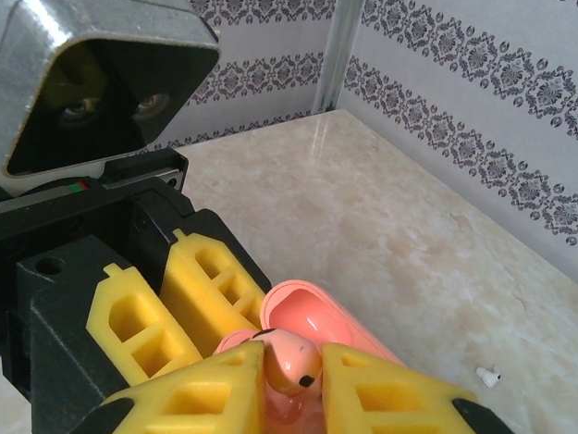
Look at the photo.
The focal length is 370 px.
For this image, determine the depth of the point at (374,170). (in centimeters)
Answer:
Close to 66.2 cm.
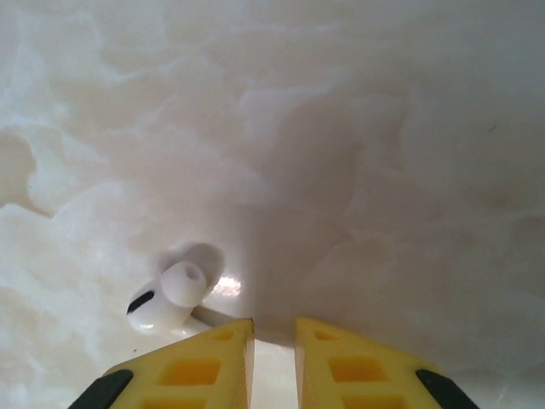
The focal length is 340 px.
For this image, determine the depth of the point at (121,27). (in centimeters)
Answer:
Close to 8.4 cm.
